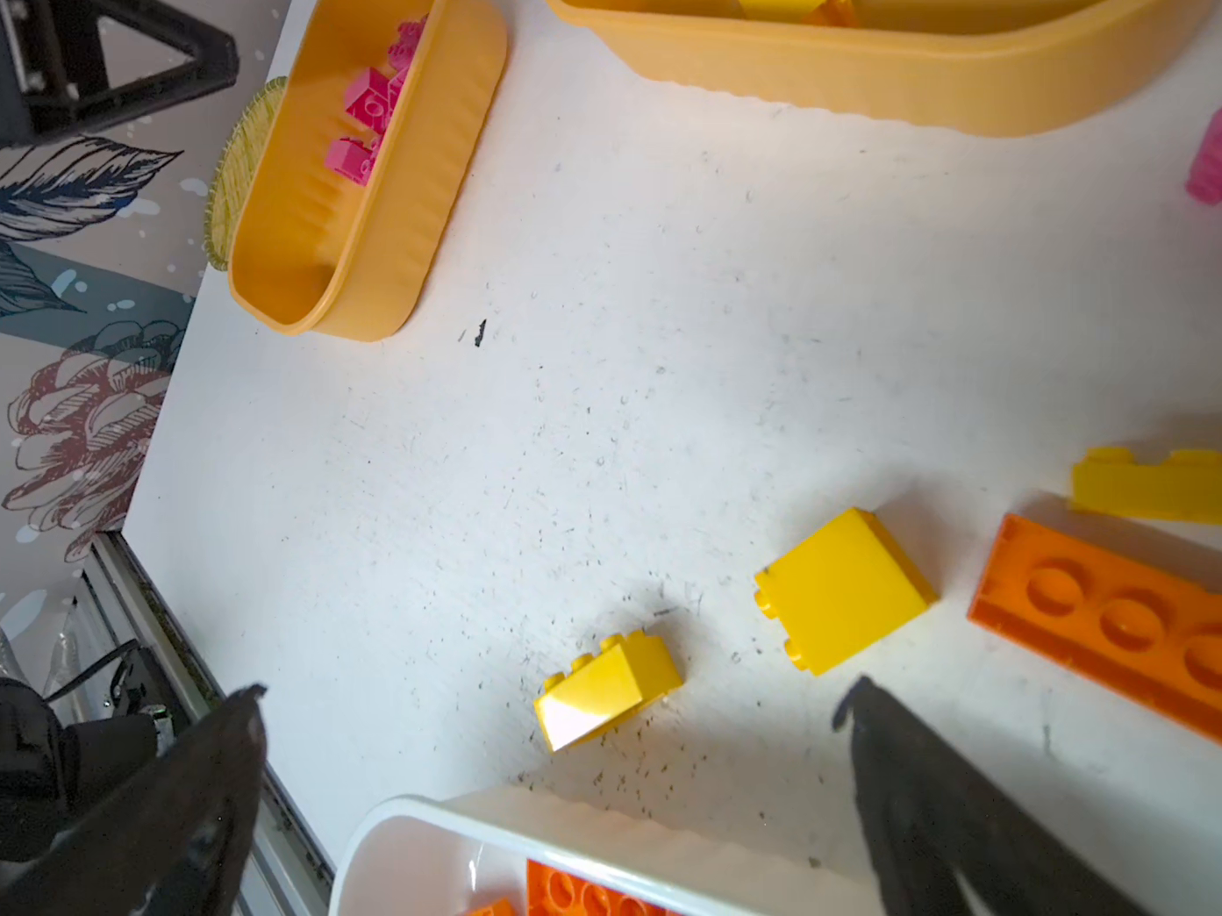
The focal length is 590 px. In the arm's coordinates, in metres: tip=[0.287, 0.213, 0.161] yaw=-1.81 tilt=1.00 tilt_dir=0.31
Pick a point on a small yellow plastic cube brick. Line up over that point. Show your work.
Small yellow plastic cube brick: at (846, 589)
Where the gripper would land: (793, 658)
Offset right in the picture ≈ 0.018 m
Offset up in the picture ≈ 0.019 m
Picture right, in the arm's axes = (cos(yaw), sin(yaw)) = (cos(-1.81), sin(-1.81)) = (-0.237, -0.972)
Picture up, in the arm's axes = (-sin(yaw), cos(yaw)) = (0.972, -0.237)
Move = offset right × picture right + offset up × picture up = 0.018 × (-0.237, -0.972) + 0.019 × (0.972, -0.237) = (0.014, -0.022) m
Goal = tip + move = (0.287, 0.213) + (0.014, -0.022) = (0.301, 0.191) m
Distance to move = √(0.014² + (-0.022)²) = 0.026 m
Already lined up (within 0.02 m)? 0.026 ≥ 0.02, so no
